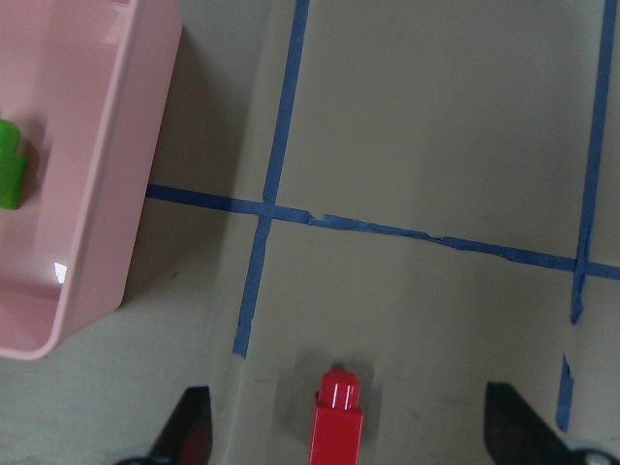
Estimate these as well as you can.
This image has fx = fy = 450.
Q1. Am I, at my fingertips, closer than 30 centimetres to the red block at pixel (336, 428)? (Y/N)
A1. Y.

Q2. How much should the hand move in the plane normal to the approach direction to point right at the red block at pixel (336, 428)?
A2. Right 0.4 centimetres, then down 8.1 centimetres.

